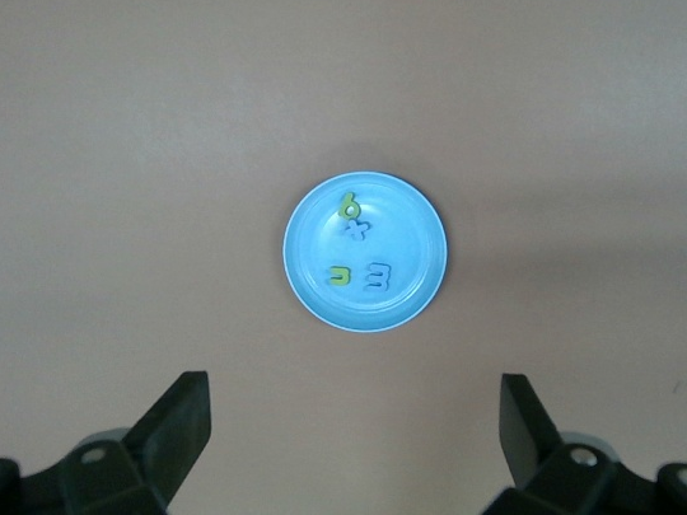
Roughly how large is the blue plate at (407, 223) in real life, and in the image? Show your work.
True size ~ 20.1 cm
Edge pixels: (283, 252), (447, 252)
Size in pixels = 447 - 283 = 164 px
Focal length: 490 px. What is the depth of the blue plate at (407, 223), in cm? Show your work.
Depth = focal length * true size / size in pixels = 490 * 20.1 / 164 = 60.1 cm
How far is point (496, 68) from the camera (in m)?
0.598
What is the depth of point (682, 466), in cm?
9.9
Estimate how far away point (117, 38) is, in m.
0.598
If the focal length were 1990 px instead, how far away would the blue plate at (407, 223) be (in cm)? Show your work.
Depth = focal length * true size / size in pixels = 1990 * 20.1 / 164 = 243.9 cm
